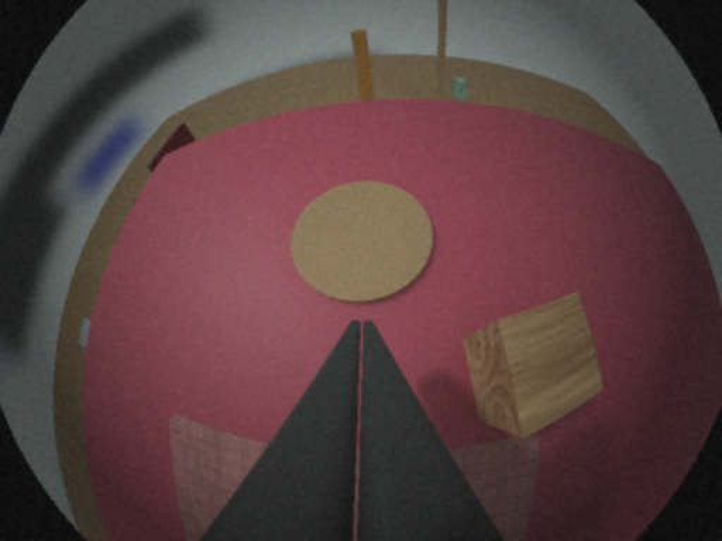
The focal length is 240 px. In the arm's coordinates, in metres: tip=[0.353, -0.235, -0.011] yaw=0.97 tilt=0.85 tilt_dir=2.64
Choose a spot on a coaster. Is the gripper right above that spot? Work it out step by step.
Coaster: at (361, 241)
Spot straight below the gripper: (370, 347)
Offset right in the picture ≈ -0.006 m
Offset up in the picture ≈ 0.062 m
Picture right, in the arm's axes = (cos(yaw), sin(yaw)) = (cos(0.97), sin(0.97)) = (0.565, 0.825)
Picture up, in the arm's axes = (-sin(yaw), cos(yaw)) = (-0.825, 0.565)
Move = offset right × picture right + offset up × picture up = -0.006 × (0.565, 0.825) + 0.062 × (-0.825, 0.565) = (-0.055, 0.030) m
Goal = tip + move = (0.353, -0.235) + (-0.055, 0.030) = (0.298, -0.205) m
Length of the move = √((-0.055)² + 0.030²) = 0.063 m
Lined up (within 0.02 m)? 0.063 ≥ 0.02, so no
